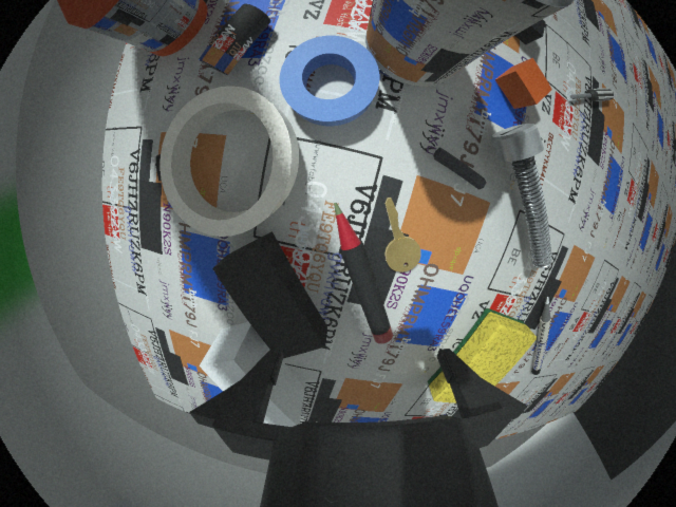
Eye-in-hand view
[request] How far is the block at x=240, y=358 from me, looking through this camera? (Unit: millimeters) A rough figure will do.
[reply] 161 millimetres, roughly.
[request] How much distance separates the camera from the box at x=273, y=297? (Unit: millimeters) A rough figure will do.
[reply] The camera is 158 millimetres from the box at x=273, y=297.
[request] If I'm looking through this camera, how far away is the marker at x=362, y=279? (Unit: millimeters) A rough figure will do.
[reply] About 164 millimetres from the camera.
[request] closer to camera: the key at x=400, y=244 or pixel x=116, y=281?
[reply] I'd say the key at x=400, y=244.
